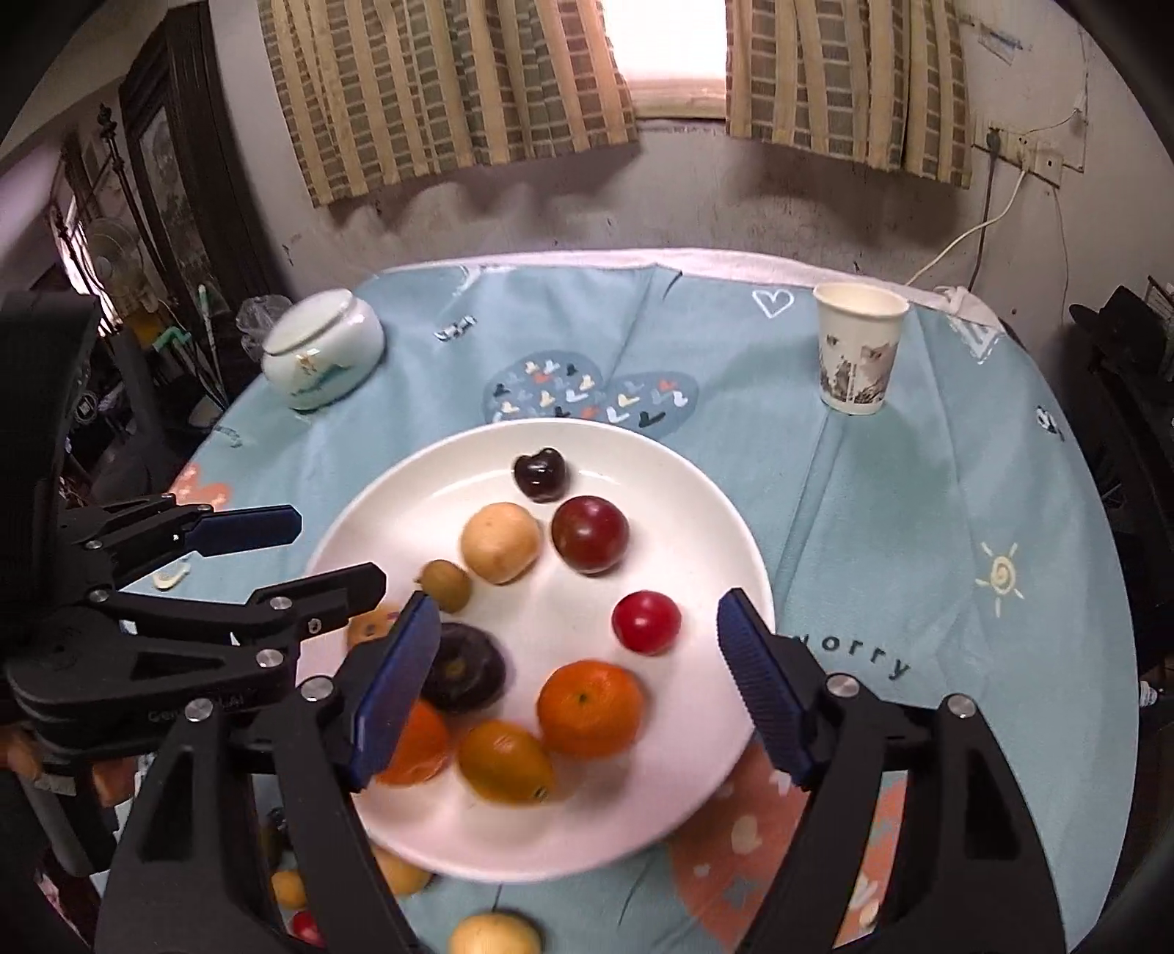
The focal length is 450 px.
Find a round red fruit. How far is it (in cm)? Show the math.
Pixel: (646, 621)
Endpoints: (613, 611), (679, 633)
Size in the image = √((679 − 613)² + (633 − 611)²) = 70 px
Physical size ≈ 3.2 cm
Distance from the camera = focal length × physical size / size in the image = 450 × 3.2 / 70 = 20.6 cm
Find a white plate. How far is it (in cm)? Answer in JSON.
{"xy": [690, 548], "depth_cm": 22.8}
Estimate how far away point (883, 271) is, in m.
0.737
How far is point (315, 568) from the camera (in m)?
0.234
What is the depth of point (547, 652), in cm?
21.4
